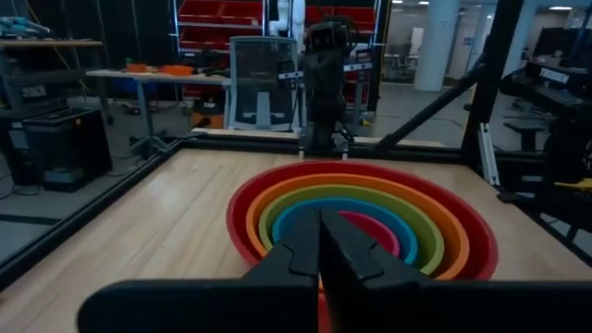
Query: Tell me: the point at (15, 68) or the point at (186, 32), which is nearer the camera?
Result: the point at (15, 68)
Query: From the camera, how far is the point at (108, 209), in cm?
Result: Close to 49cm.
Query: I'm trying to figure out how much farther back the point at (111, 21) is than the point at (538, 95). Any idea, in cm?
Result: The point at (111, 21) is farther by 271cm.
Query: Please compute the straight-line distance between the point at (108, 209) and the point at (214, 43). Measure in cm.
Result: It comes to 348cm.
